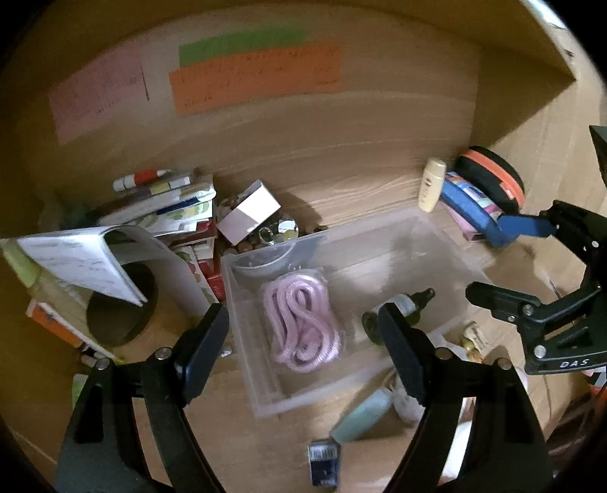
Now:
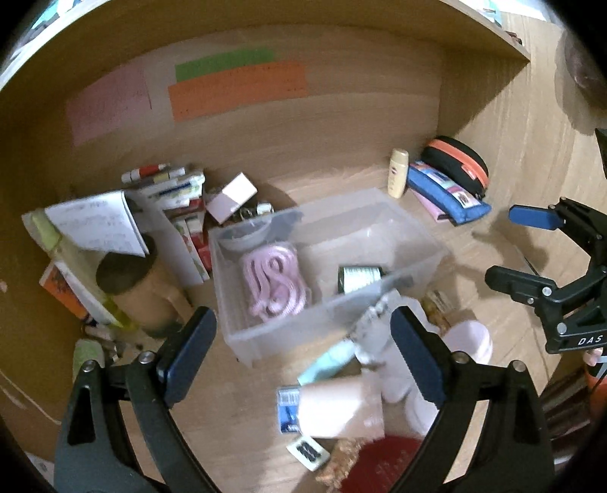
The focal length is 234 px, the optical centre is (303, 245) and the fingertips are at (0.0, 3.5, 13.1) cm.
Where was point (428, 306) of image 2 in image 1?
[467, 346]
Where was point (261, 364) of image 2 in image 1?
[288, 415]
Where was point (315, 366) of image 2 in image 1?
[348, 418]
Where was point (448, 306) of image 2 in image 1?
[485, 344]
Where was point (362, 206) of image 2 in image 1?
[394, 222]
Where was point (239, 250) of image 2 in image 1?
[257, 276]
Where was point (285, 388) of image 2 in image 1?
[317, 443]
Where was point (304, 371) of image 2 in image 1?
[337, 424]
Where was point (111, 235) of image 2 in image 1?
[96, 280]
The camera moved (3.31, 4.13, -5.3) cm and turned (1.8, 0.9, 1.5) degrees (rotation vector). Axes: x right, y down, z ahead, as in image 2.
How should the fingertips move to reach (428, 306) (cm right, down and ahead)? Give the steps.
In image 1: (467, 346)
Lens distortion: too large to triangulate
Depth ≈ 25.1 cm
Right of the camera ≈ 15.4 cm
Down from the camera ≈ 7.6 cm
Offset = (right, down, depth) - fingertips = (15.4, 7.6, 25.1) - (0.0, 3.5, 13.1) = (15.4, 4.1, 12.0) cm
Between the fingers? no
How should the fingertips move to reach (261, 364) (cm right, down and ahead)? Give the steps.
In image 1: (288, 415)
Lens distortion: too large to triangulate
Depth ≈ 23.0 cm
Right of the camera ≈ -4.7 cm
Down from the camera ≈ 13.1 cm
Offset = (right, down, depth) - fingertips = (-4.7, 13.1, 23.0) - (0.0, 3.5, 13.1) = (-4.7, 9.6, 9.9) cm
Between the fingers? no
